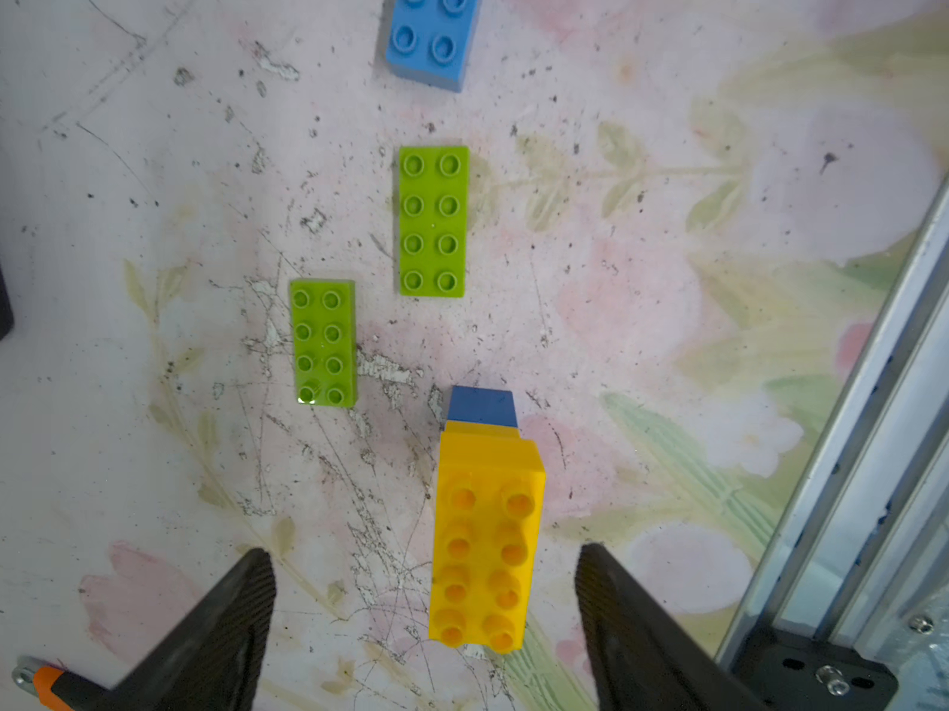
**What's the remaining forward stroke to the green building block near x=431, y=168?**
5.3 in.

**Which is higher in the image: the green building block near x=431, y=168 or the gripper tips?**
The green building block near x=431, y=168.

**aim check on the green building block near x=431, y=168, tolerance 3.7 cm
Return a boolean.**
False

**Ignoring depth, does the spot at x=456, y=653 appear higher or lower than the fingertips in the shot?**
Lower.

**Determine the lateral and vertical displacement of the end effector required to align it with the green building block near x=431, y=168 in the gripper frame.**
0.1 in to the right / 2.8 in up.

